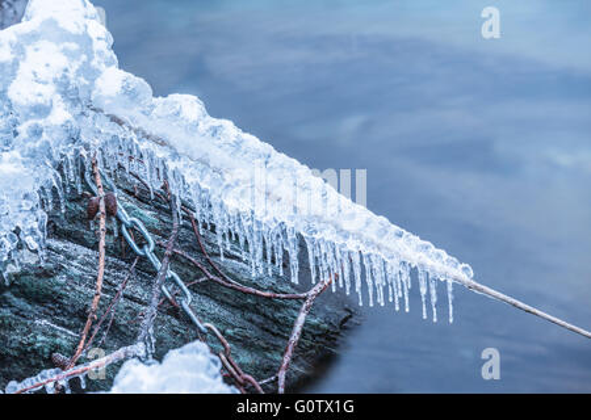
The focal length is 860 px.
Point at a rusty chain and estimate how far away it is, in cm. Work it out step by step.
Position in the image: (176, 282)
Edge pixels: (87, 172), (260, 393)
Size in the image = sqrt((260 - 87)^2 + (393 - 172)^2) = 281 px
Actual size: about 40.6 cm
Distance from the camera = focal length * actual size / size in the image = 860 * 40.6 / 281 = 124.3 cm
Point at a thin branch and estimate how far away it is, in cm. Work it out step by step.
Position in the image: (159, 280)
Edge pixels: (142, 341), (172, 200)
Size in the image = sqrt((172 - 142)^2 + (341 - 200)^2) = 144 px
Actual size: about 20.6 cm
Distance from the camera = focal length * actual size / size in the image = 860 * 20.6 / 144 = 123.0 cm
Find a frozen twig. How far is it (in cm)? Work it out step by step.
Position in the image: (101, 264)
Edge pixels: (75, 364), (93, 156)
Size in the image = sqrt((93 - 75)^2 + (364 - 156)^2) = 209 px
Actual size: about 30.2 cm
Distance from the camera = focal length * actual size / size in the image = 860 * 30.2 / 209 = 124.3 cm
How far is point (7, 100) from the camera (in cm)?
116.7
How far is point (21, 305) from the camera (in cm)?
126.0
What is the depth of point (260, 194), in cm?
114.5
